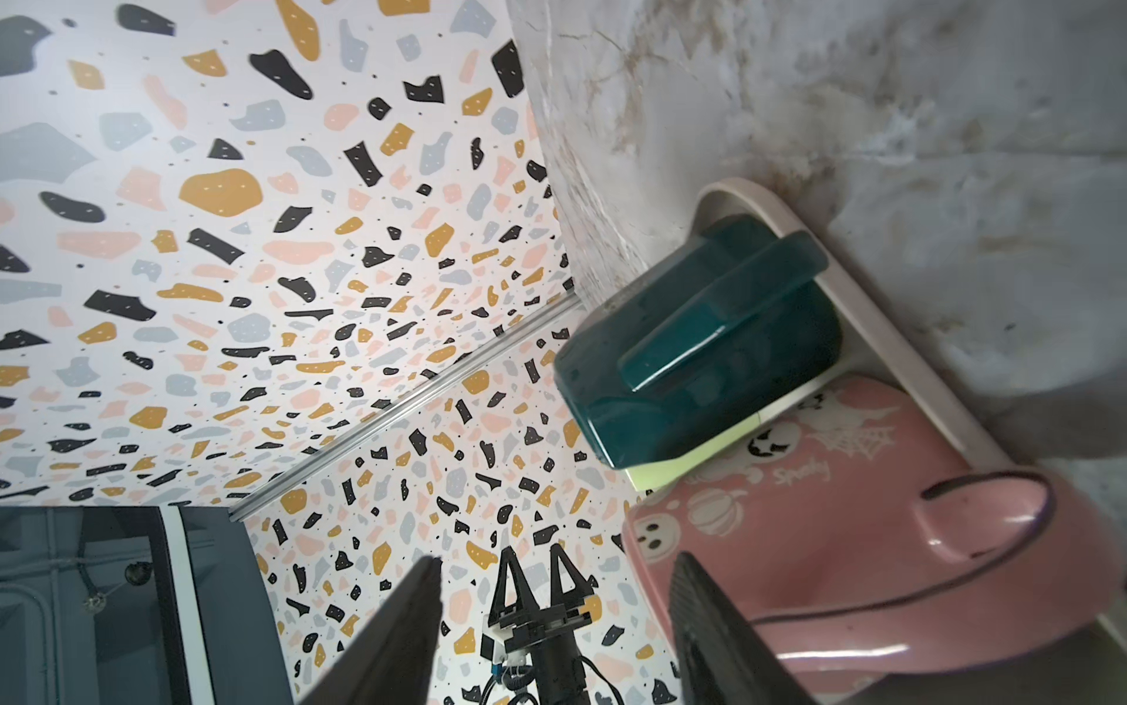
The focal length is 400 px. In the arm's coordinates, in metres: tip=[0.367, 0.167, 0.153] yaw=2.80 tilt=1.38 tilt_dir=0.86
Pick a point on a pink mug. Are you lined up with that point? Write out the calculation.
Pink mug: pixel (823, 519)
Going straight down, the gripper lands at: (1064, 290)
Offset right in the image ≈ 0.047 m (measured parallel to the ground, though from here the point appears left of the landing spot)
Offset up in the image ≈ -0.036 m
Image right, in the arm's axes = (cos(yaw), sin(yaw)) = (cos(2.80), sin(2.80)) = (-0.942, 0.335)
Image up, in the arm's axes = (-sin(yaw), cos(yaw)) = (-0.335, -0.942)
Move = offset right × image right + offset up × image up = 0.047 × (-0.942, 0.335) + (-0.036) × (-0.335, -0.942) = (-0.032, 0.050) m
Target = tip + move = (0.367, 0.167) + (-0.032, 0.050) = (0.335, 0.217) m
Distance to move = √((-0.032)² + 0.050²) = 0.059 m
Lined up (within 0.02 m)? 0.059 ≥ 0.02, so no
